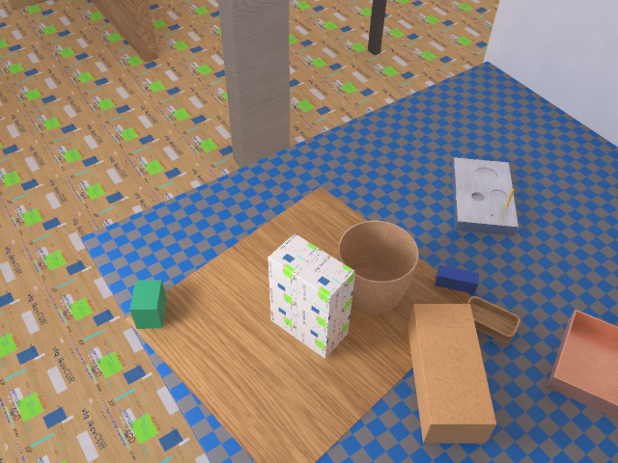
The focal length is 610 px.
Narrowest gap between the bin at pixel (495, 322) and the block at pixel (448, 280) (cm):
1.8
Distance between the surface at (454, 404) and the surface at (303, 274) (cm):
26.4
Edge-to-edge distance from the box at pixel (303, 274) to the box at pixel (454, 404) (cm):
9.5
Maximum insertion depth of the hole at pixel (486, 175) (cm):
0.4
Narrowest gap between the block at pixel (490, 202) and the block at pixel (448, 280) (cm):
11.2
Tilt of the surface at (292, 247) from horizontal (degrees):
0
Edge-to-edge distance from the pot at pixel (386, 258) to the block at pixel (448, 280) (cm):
5.2
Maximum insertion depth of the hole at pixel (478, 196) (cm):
0.8
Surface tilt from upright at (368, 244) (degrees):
7
